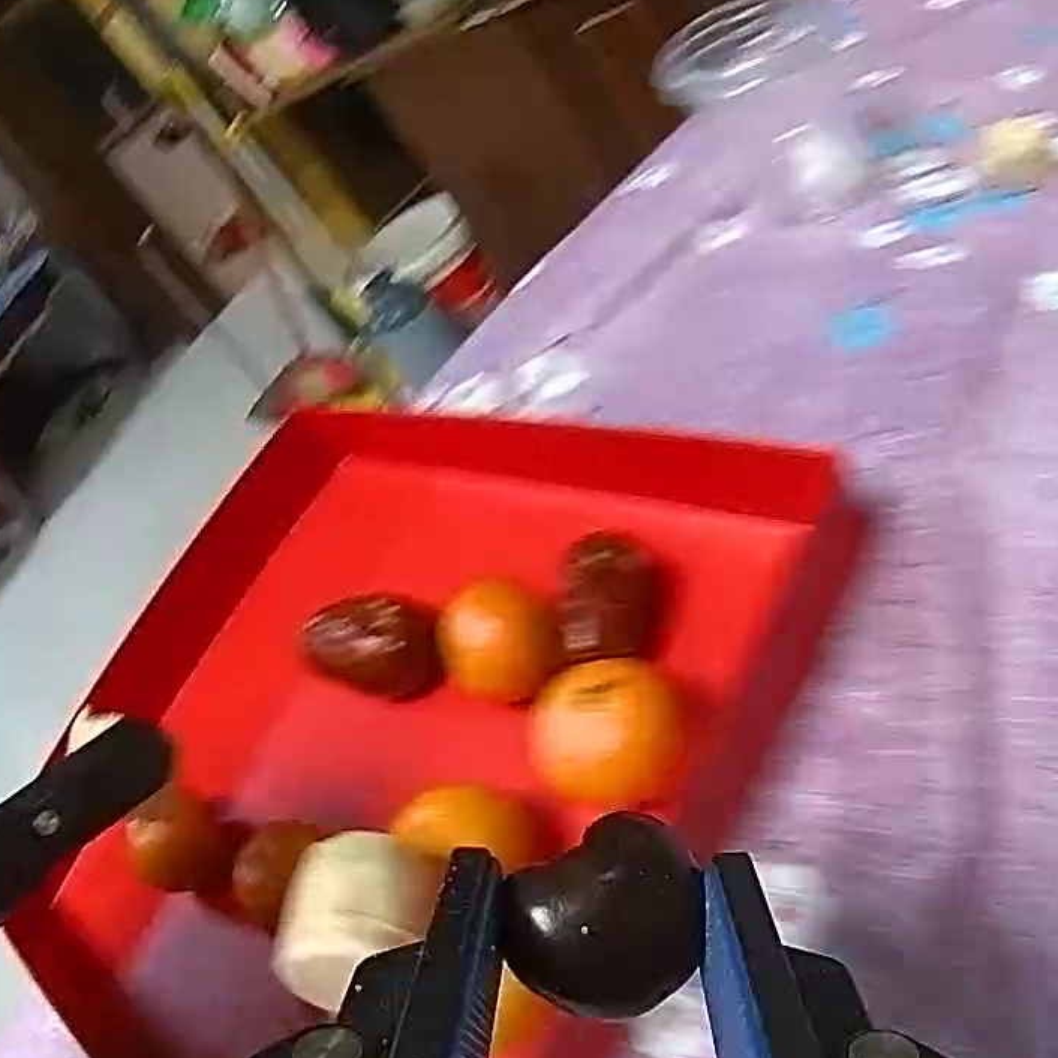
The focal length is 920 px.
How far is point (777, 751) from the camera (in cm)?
21.7
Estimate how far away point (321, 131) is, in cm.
181.2
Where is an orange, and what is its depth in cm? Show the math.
Location: (607, 723)
Opposite edges: (531, 733), (681, 733)
Span in the image = 681 - 531 = 150 px
True span ~ 3.6 cm
Depth = focal length * true span / span in the image = 920 * 3.6 / 150 = 22.1 cm
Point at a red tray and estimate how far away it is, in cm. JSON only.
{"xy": [417, 505], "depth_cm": 33.3}
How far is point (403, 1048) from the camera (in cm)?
7.9
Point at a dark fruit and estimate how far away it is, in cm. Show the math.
Location: (600, 931)
Opposite edges: (523, 982), (695, 868)
Span in the image = sqrt((695 - 523)**2 + (982 - 868)**2) = 206 px
True span ~ 2.6 cm
Depth = focal length * true span / span in the image = 920 * 2.6 / 206 = 11.6 cm
